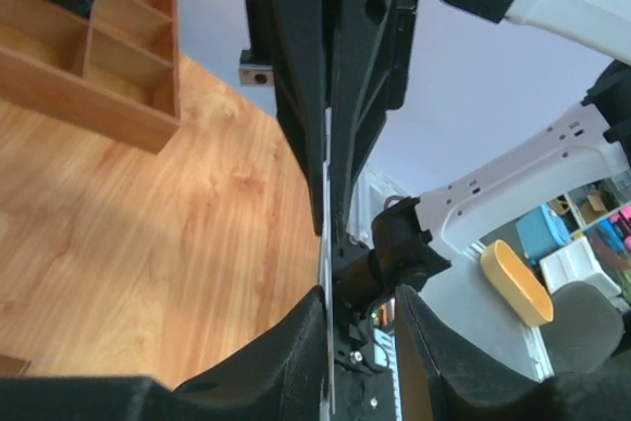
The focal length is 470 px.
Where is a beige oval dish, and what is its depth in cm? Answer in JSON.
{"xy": [507, 273], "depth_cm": 90.6}
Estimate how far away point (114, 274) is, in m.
0.381
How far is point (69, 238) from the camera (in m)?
0.369
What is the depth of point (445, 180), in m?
0.869
